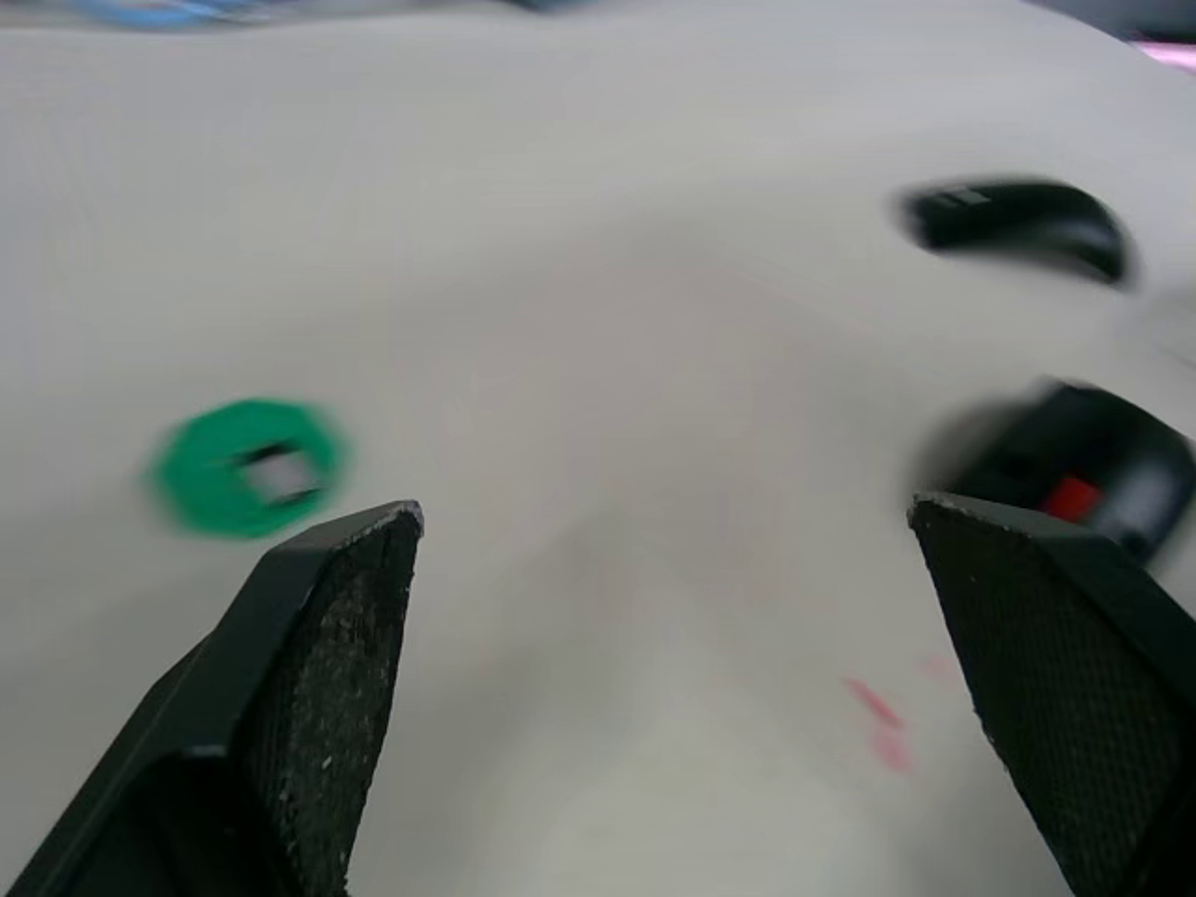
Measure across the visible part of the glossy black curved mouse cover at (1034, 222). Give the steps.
True size ~ 10.5 cm
Endpoints: (905, 199), (1127, 240)
Size in pixels = sqrt((1127 - 905)**2 + (240 - 199)**2) = 226 px
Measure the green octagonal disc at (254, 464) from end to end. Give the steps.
True size ~ 4.6 cm
Endpoints: (170, 507), (330, 427)
Size in pixels = sqrt((330 - 170)**2 + (507 - 427)**2) = 179 px
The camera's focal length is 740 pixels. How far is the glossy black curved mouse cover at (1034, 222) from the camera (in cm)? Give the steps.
Distance = focal length * true size / size in pixels = 740 * 10.5 / 226 = 34.4 cm
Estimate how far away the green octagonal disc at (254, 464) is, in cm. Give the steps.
Distance = focal length * true size / size in pixels = 740 * 4.6 / 179 = 19.0 cm
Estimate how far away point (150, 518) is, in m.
0.183
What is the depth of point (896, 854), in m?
0.120
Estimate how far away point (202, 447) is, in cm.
19.9
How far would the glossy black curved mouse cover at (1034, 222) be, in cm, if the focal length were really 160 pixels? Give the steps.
Distance = focal length * true size / size in pixels = 160 * 10.5 / 226 = 7.4 cm
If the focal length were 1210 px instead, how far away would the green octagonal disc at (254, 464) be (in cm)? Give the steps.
Distance = focal length * true size / size in pixels = 1210 * 4.6 / 179 = 31.1 cm
